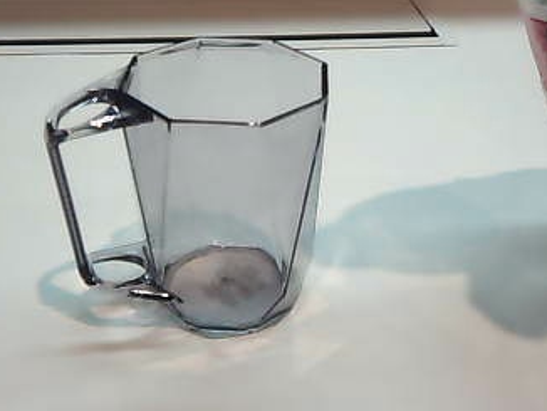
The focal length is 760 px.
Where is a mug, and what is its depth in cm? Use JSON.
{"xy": [235, 249], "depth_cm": 28.9}
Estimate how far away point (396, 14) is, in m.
0.638
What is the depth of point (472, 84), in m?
0.525
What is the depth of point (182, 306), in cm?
31.2
